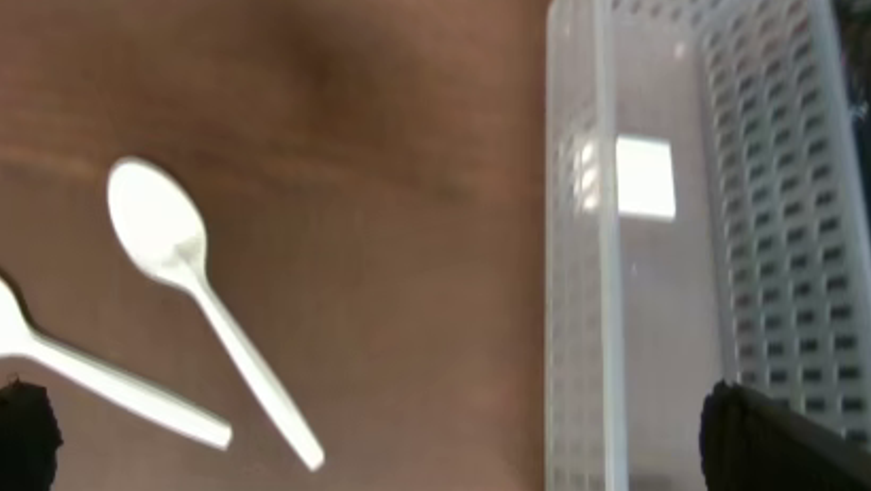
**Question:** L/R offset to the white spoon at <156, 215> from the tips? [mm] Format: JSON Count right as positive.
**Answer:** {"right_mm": -105}

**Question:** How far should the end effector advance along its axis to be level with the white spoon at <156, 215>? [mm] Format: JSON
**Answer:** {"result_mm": 225}

